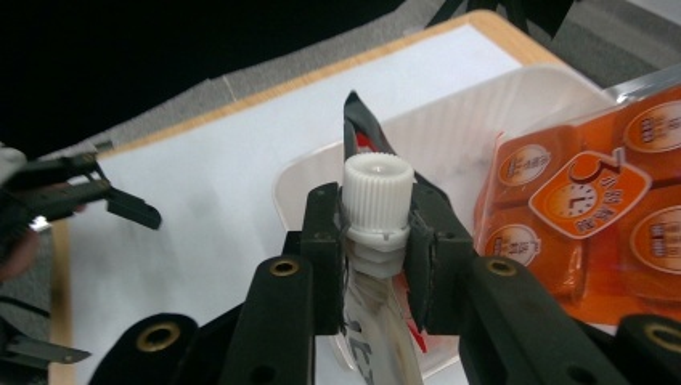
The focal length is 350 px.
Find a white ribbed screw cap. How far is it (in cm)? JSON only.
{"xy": [379, 174], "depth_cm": 8.9}
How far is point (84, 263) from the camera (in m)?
0.308
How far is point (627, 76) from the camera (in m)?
1.248
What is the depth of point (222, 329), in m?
0.064
